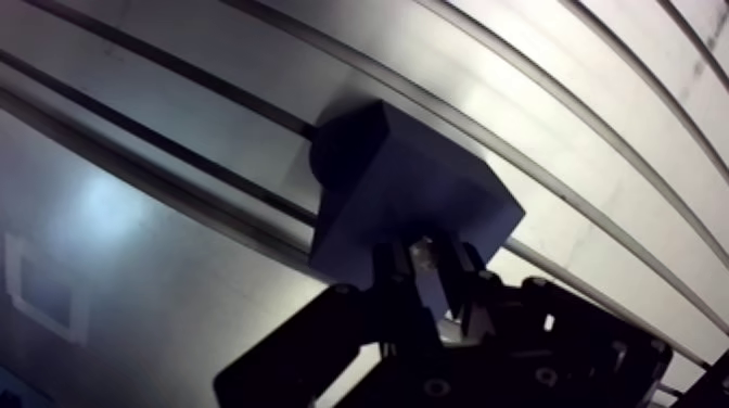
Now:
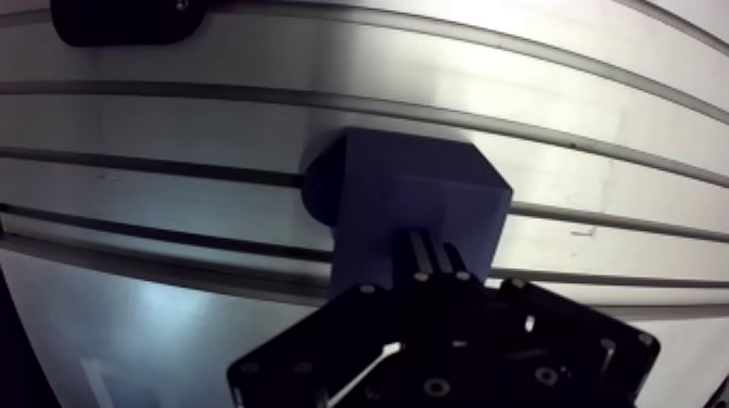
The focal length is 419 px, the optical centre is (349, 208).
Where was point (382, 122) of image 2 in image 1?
[409, 105]
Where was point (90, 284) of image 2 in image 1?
[49, 158]
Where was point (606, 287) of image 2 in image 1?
hidden
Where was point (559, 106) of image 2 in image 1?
[567, 158]
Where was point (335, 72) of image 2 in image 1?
[387, 42]
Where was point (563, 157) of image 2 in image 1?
[552, 205]
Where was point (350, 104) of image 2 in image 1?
[384, 77]
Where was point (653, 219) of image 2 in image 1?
[605, 292]
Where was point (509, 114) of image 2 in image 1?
[522, 146]
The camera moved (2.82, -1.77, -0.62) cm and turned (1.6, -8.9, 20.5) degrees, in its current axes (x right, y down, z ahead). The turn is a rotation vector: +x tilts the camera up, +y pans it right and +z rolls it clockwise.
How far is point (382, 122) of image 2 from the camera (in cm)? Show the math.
Match in image 1: (409, 105)
Lens distortion: small
Without the rotation = (409, 105) rotated by (-1.6, 8.9, -20.5) degrees = (436, 88)
Disparity in x = 436 - 382 = 54 px
Pixels from centre = 436 - 349 = 87 px
Depth = (focal length * move right - pixels from centre * move ahead) / disparity = (419 * 2.82 - 87 * (-0.62)) / 54 = (1181.58 - (-53.94)) / 54 = 1235.52 / 54 = 22.9 cm
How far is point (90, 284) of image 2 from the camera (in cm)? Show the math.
Match in image 1: (49, 158)
Lens distortion: too large to triangulate
Depth: about 26.8 cm
